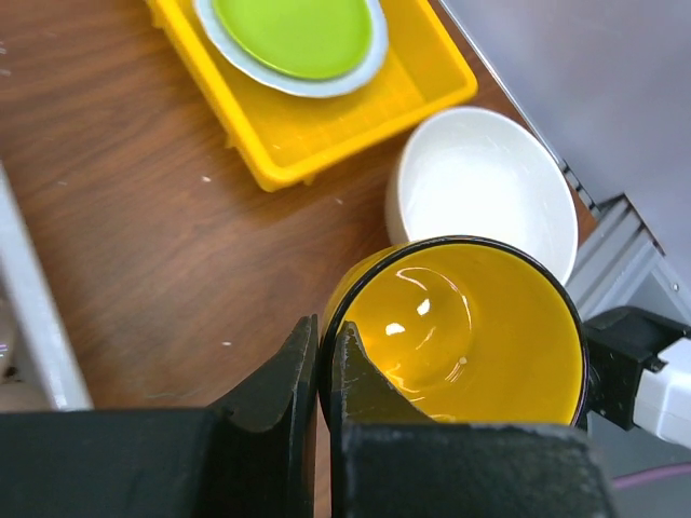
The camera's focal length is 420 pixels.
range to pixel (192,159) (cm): 35.9
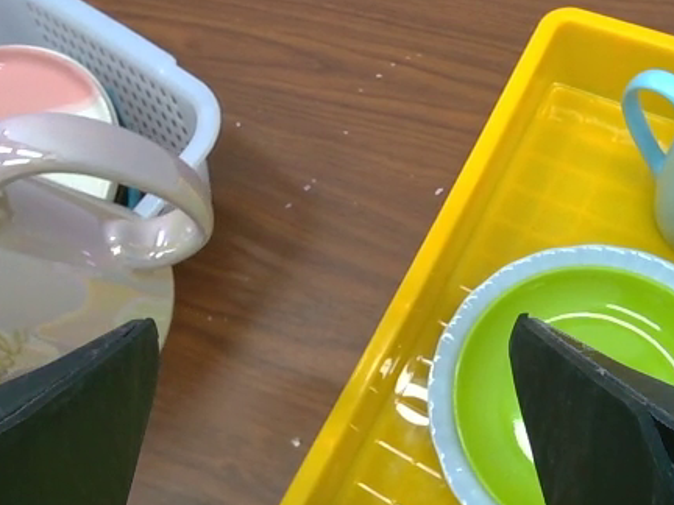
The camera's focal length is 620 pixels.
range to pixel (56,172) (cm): 15.8
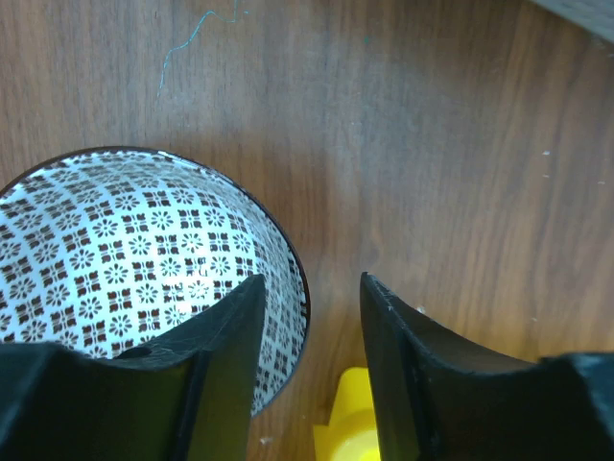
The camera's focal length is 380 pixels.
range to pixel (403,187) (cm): 18.8
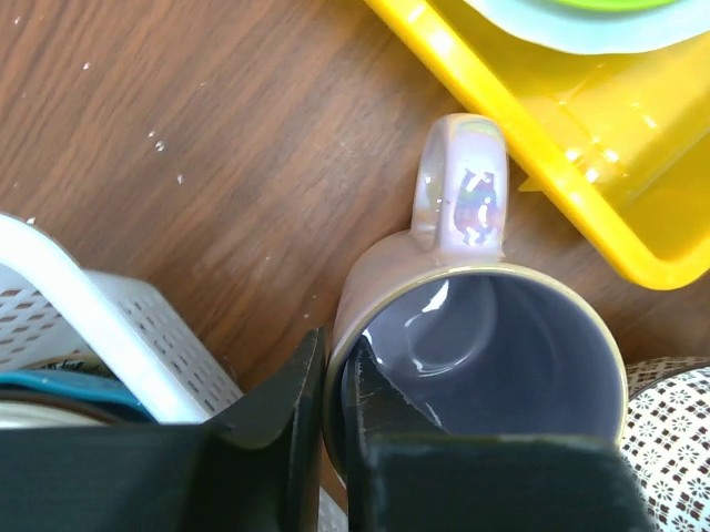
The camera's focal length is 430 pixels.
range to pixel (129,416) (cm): 15.9
